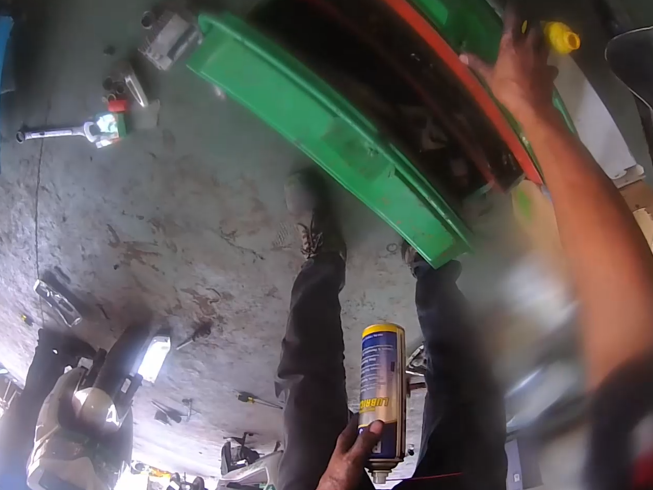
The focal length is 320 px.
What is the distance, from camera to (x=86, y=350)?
1404 millimetres

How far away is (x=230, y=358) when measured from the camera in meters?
1.294

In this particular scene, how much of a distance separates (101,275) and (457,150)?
1.240 metres

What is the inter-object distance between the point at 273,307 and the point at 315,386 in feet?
1.969

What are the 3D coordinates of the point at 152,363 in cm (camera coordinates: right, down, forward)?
(-90.0, 59.5, 138.6)

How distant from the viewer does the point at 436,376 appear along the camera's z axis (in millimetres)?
483

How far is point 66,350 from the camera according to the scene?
133.5 centimetres

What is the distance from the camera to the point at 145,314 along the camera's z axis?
1.119 metres

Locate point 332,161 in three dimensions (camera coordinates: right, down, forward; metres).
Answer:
(0.010, -0.125, 0.465)

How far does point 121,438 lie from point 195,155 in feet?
3.355

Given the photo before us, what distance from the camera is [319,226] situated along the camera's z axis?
2.306 ft

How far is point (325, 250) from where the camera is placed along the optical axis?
0.688 m

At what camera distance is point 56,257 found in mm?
945

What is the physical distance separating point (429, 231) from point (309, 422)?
1.199 feet

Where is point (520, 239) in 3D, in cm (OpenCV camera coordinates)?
(51.9, -2.4, 74.0)

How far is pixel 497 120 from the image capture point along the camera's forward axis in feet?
1.398

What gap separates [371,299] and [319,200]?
380 millimetres
